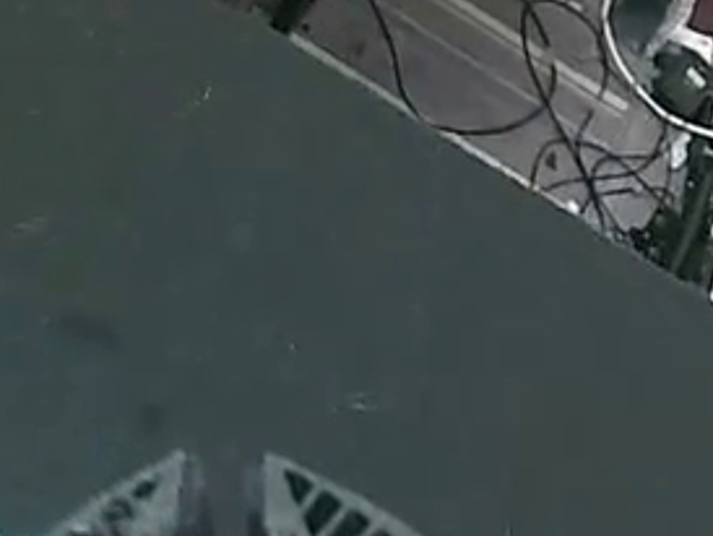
**Question:** Does the spot at pixel x=576, y=534 fall at a range of less than 60 centimeters from the camera?
**Answer:** Yes

**Question:** distance camera the spot at pixel x=420, y=386
**Answer:** 32.5 centimeters

**Question:** camera to the spot at pixel x=318, y=212 distance pls
**Answer:** 34.4 centimeters

**Question:** How much distance separates the camera from the spot at pixel x=605, y=441?
**Answer:** 33.8 centimeters

**Question:** The spot at pixel x=29, y=94 is how far from the camera?
**Answer:** 32.9 centimeters

**Question:** What's the depth to the spot at pixel x=417, y=438?
**Answer:** 31.6 centimeters

**Question:** Distance of the spot at pixel x=675, y=443 relative to the spot at pixel x=417, y=438?
**Answer:** 8.3 centimeters

